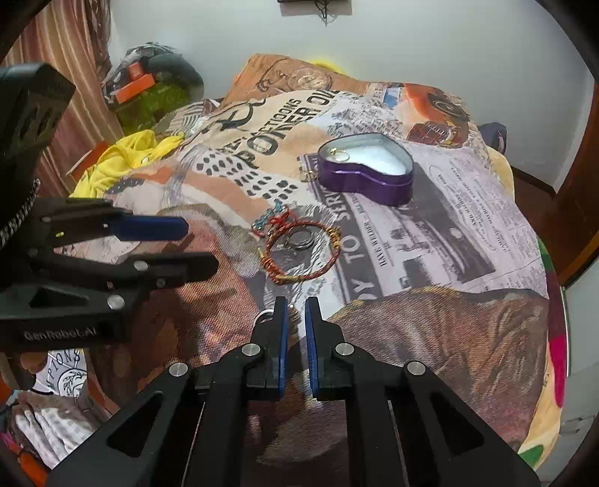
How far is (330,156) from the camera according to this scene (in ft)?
0.768

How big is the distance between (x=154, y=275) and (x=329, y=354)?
0.272 feet

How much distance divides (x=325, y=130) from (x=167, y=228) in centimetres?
25.1

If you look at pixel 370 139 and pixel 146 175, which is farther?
pixel 370 139

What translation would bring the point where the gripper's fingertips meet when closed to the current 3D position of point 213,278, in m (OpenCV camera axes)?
(-0.054, -0.016, 0.021)

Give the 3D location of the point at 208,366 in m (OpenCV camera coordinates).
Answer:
(-0.029, 0.041, 0.070)

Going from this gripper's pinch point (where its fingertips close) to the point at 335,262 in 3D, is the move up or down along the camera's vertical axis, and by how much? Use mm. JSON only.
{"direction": "up", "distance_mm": 26}

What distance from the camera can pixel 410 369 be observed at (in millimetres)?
63

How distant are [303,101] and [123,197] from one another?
0.333 meters

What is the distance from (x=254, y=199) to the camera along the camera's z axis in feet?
0.736

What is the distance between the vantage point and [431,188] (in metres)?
0.213

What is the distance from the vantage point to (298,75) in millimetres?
526

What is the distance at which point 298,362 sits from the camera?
0.121m

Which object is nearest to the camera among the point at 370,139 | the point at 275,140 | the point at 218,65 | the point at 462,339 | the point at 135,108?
the point at 462,339

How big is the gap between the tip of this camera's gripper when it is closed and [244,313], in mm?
33

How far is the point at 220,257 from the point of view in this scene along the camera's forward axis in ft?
0.528

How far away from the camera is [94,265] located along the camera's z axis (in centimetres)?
7.2

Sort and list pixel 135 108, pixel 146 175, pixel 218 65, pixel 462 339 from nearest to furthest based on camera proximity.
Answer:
pixel 462 339 < pixel 146 175 < pixel 135 108 < pixel 218 65

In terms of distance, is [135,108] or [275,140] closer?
[275,140]

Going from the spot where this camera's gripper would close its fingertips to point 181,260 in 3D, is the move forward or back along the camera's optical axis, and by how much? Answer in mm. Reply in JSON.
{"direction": "back", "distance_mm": 19}

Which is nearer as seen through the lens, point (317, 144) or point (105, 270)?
point (105, 270)

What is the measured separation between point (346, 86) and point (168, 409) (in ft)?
2.498

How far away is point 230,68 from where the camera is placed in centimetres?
119.8

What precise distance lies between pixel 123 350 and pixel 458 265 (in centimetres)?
24.8

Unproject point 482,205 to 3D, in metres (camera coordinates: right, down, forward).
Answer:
(0.214, -0.047, 0.190)

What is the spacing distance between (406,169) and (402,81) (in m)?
1.316

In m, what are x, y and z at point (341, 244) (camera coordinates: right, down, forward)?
(0.038, -0.002, 0.177)
